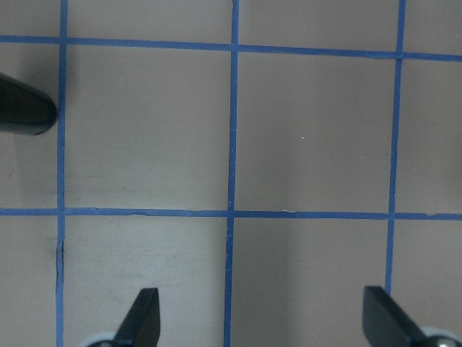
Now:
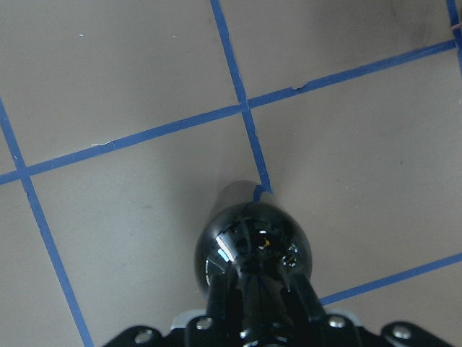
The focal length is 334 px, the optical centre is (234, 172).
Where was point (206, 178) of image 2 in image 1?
[350, 256]
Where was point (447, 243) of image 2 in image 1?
out of view
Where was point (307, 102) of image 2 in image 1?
[433, 227]
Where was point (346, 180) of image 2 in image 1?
[442, 288]
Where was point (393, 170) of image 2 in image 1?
out of view
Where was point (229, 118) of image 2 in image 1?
[379, 221]
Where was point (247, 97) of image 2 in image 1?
[395, 211]
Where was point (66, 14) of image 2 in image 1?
[298, 121]
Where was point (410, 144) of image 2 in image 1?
out of view
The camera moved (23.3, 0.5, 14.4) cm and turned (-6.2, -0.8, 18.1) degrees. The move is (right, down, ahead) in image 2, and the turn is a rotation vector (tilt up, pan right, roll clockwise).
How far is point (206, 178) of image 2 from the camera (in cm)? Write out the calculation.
In image 1: (350, 256)
Lens distortion: small
Without the rotation = (350, 256) rotated by (6.2, 0.8, -18.1) degrees = (368, 179)
Disparity in x = 368 - 206 = 162 px
Pixels from centre = 368 - 234 = 134 px
Depth = (focal length × move right - pixels from centre × move ahead) / disparity = (334 × 23.3 - 134 × 14.4) / 162 = (7782.2 - 1929.6) / 162 = 5852.6 / 162 = 36.1 cm
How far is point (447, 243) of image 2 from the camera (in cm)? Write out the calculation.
In image 1: out of view, so can't triangulate
Estimated depth ≈ 38.9 cm
